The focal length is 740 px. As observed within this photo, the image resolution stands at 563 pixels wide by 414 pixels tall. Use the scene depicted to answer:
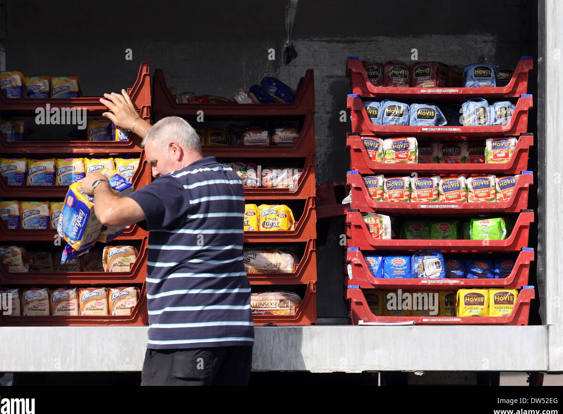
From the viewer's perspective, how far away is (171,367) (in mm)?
3127

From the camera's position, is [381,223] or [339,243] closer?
[381,223]

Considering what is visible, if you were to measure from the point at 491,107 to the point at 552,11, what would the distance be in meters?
0.79

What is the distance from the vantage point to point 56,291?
409 centimetres

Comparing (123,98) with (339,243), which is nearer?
(123,98)

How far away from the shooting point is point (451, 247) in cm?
414

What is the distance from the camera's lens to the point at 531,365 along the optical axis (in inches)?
139

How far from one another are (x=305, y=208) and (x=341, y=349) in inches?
41.7

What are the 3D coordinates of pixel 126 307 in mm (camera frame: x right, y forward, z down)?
(-867, 4104, 560)

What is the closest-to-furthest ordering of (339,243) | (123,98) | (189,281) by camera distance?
(189,281)
(123,98)
(339,243)

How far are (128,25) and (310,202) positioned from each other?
1.95 m

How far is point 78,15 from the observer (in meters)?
5.12

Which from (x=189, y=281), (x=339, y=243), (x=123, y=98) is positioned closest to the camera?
(x=189, y=281)

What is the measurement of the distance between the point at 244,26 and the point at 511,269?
2.45 m

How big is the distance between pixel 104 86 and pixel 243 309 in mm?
2524

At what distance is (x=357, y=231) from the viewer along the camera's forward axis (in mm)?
4171

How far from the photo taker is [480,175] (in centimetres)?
429

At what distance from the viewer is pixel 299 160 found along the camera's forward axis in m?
5.20

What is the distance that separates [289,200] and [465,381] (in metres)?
1.49

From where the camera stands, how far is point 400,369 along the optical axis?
350 cm

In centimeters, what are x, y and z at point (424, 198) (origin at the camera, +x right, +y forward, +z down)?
(82, 422, -5)

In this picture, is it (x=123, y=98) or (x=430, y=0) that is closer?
(x=123, y=98)

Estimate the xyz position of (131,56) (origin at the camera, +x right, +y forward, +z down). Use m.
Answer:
(-1.05, 5.15, -1.06)
